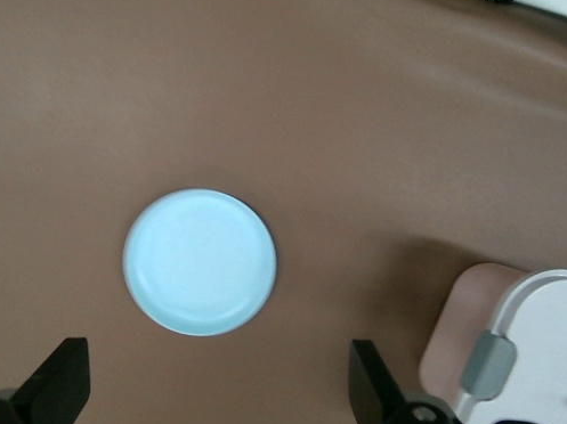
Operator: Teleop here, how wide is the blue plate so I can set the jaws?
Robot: About 7.5 inches, judging by the image.
